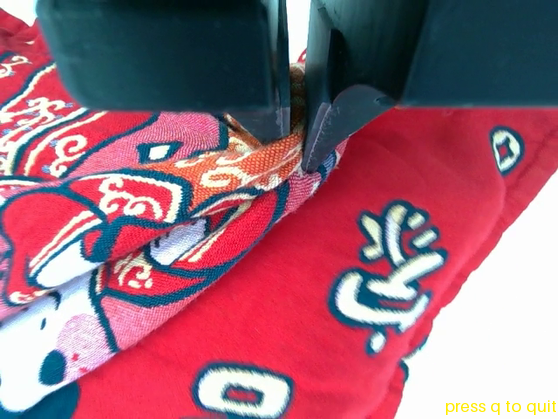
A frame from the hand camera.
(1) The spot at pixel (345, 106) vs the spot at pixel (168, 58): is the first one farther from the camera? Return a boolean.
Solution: True
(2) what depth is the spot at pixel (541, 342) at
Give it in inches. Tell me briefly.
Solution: Estimated at 8.7 inches.
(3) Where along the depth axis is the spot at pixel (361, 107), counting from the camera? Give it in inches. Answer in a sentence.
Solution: The depth is 3.1 inches.
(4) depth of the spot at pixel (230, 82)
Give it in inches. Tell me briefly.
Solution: 1.4 inches or so.
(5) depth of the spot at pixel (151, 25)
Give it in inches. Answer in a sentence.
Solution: Its depth is about 1.1 inches.
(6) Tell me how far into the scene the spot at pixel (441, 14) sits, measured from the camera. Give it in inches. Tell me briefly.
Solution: Roughly 1.4 inches from the viewpoint.
